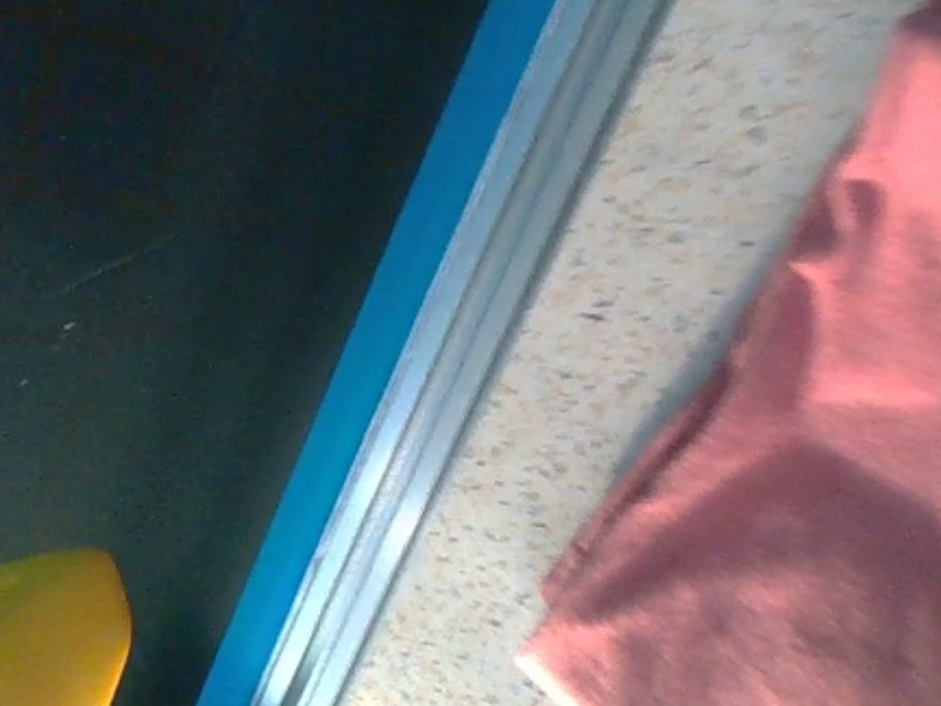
What's the distance to the blue-edged rail at column 465, row 336 from the camera position, in cm?
27.5

Exercise: find the lateral displacement from the fingertips to the blue-edged rail at column 465, row 336. Answer in cm. Count right as positive.
-2.5

